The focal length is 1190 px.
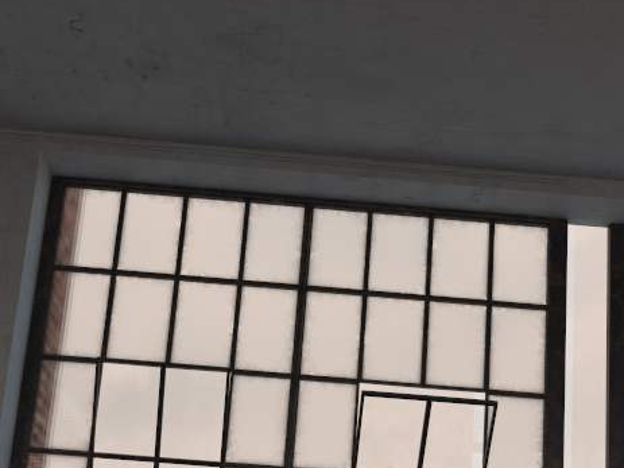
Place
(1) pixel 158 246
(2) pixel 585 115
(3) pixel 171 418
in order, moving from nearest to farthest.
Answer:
(2) pixel 585 115, (3) pixel 171 418, (1) pixel 158 246

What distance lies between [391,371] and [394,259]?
0.57m

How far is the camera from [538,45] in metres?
4.70

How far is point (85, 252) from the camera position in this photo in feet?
19.3

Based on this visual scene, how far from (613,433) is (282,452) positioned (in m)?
1.58

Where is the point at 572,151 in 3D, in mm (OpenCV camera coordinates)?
(1191, -373, 5505)

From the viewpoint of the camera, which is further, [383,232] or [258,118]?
[383,232]

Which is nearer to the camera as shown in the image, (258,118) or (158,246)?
(258,118)

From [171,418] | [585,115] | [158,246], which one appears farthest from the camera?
[158,246]

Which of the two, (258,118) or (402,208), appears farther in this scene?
(402,208)

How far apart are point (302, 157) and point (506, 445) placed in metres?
1.67

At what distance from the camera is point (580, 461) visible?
25638 millimetres

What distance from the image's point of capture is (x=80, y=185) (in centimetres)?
599

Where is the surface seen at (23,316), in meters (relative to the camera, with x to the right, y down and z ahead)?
(-1.33, 0.38, 5.56)

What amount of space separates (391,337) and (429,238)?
55cm

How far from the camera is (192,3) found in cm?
463

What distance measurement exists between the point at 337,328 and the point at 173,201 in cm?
104

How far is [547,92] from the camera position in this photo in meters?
5.02

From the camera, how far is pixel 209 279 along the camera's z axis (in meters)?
5.83

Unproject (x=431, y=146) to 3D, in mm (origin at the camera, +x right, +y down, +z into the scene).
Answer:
(554, -400, 5571)

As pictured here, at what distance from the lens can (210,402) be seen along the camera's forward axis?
5.52 meters

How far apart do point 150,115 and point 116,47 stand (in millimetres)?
575

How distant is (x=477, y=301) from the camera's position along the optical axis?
5832 millimetres
